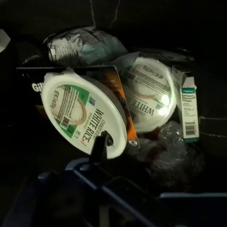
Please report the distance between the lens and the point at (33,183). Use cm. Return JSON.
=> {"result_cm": 10.4}
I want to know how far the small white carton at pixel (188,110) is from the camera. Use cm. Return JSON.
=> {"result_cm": 37.4}
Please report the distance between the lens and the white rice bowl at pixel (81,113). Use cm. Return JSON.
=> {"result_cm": 33.0}
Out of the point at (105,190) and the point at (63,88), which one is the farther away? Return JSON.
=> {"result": "point at (63,88)"}
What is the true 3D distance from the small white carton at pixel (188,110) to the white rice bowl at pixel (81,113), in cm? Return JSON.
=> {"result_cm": 17.5}
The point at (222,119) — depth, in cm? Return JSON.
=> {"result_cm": 30.7}
